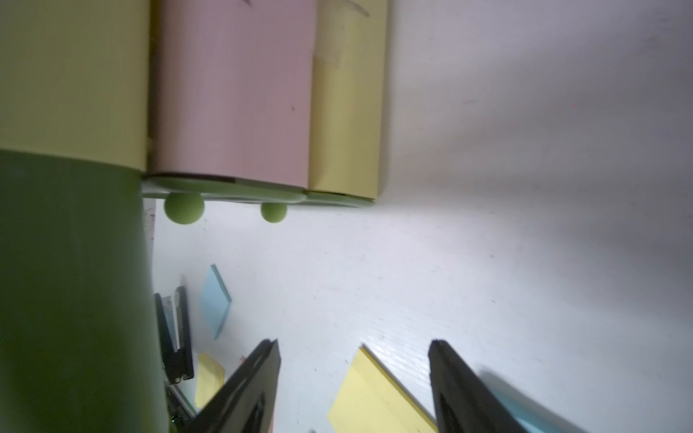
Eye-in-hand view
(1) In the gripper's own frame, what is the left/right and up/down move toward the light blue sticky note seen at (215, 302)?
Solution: 208 millimetres left, 193 millimetres down
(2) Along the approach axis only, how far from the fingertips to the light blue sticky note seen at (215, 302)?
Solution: 215 millimetres
